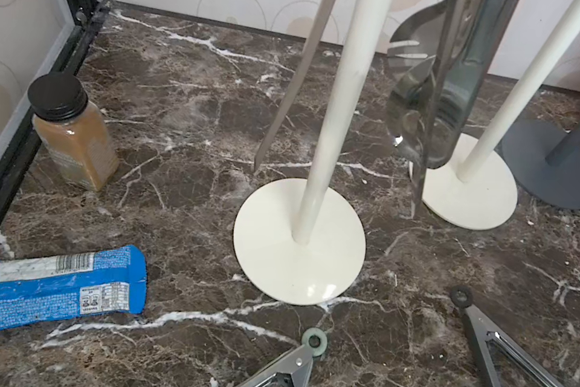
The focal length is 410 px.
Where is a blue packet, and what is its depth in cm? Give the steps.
Position in the image: (72, 285)
Edge pixels: (54, 256), (63, 318)
Size in pixels = sqrt((63 - 54)^2 + (318 - 256)^2) = 63 px
True size: about 5.3 cm
Distance from the camera = focal length * true size / size in pixels = 410 * 5.3 / 63 = 34.5 cm
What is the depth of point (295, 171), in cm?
47.2
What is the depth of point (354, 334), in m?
0.39
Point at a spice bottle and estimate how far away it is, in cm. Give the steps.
Position in the image: (68, 118)
Edge pixels: (47, 146), (101, 115)
Size in pixels = sqrt((101 - 47)^2 + (146 - 115)^2) = 62 px
True size: about 5.4 cm
Distance from the camera = focal length * true size / size in pixels = 410 * 5.4 / 62 = 35.7 cm
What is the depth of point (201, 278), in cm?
39.0
